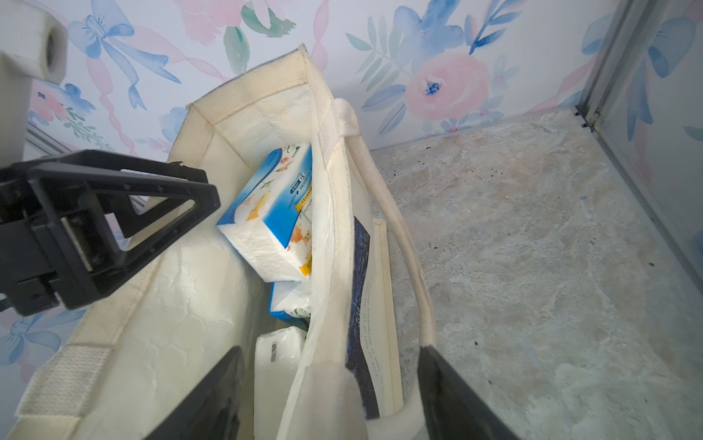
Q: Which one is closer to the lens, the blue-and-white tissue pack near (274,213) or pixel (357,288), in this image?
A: pixel (357,288)
